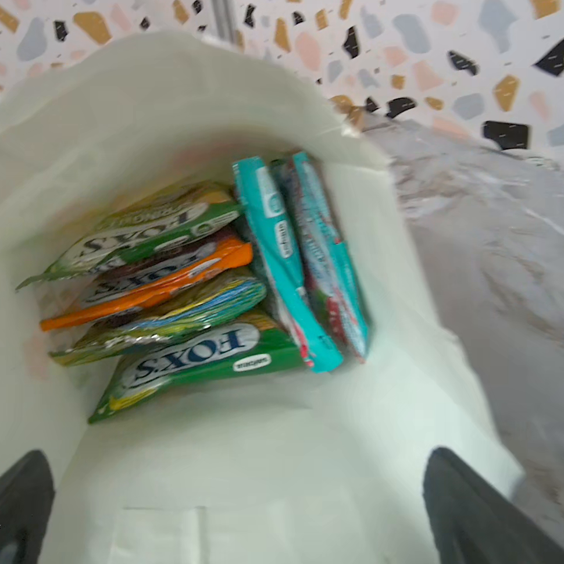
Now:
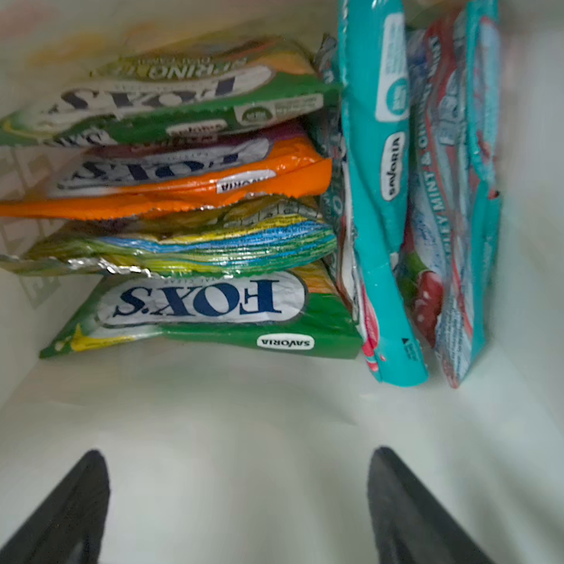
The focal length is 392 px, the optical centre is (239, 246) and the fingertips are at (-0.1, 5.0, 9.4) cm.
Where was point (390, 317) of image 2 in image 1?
[308, 324]
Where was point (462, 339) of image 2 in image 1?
[354, 329]
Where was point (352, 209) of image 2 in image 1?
[269, 269]
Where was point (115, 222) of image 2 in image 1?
[127, 315]
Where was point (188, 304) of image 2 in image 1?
[183, 359]
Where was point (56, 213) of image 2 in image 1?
[92, 318]
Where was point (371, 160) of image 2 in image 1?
[270, 238]
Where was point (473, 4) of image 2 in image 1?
[295, 156]
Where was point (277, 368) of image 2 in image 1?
[250, 393]
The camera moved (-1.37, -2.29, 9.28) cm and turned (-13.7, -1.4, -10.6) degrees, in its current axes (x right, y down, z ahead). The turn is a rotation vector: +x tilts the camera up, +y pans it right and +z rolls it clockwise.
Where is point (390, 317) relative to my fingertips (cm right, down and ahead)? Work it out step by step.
Match in image 1: (308, 324)
Lens distortion: small
Corrected for the turn = (308, 324) rotated by (13.7, 1.4, 10.6) degrees = (310, 242)
Shift in x = 310 - 390 = -80 px
Pixels from centre = 310 - 239 = 71 px
Depth = (focal length · move right - pixels from centre · move ahead) / shift = (392 · (-1.37) - 71 · 9.28) / (-80) = (-537.04 - 658.88) / (-80) = -1195.92 / (-80) = 14.9 cm
Right of the camera = (x - centre x) · depth / focal length = (390 - 239) · 14.9 / 392 = 5.7 cm
Down from the camera = (y - centre y) · depth / focal length = (317 - 246) · 14.9 / 392 = 2.7 cm
From the fingertips = (right, down, depth) - fingertips = (5.7, 2.7, 14.9) - (-0.1, 5.0, 9.4) = (5.8, -2.3, 5.5) cm
Is that point where the fingertips would close? no
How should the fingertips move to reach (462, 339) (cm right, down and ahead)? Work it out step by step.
Match in image 1: (354, 329)
Lens distortion: small
Corrected for the turn = (354, 329) rotated by (13.7, 1.4, 10.6) degrees = (353, 255)
Shift in x = 353 - 462 = -109 px
Pixels from centre = 353 - 239 = 114 px
Depth = (focal length · move right - pixels from centre · move ahead) / shift = (392 · (-1.37) - 114 · 9.28) / (-109) = (-537.04 - 1057.92) / (-109) = -1594.96 / (-109) = 14.6 cm
Right of the camera ≈ 8.3 cm
Down from the camera ≈ 3.3 cm
From the fingertips = (right, down, depth) - fingertips = (8.3, 3.3, 14.6) - (-0.1, 5.0, 9.4) = (8.4, -1.7, 5.2) cm
Is that point where the fingertips would close? no
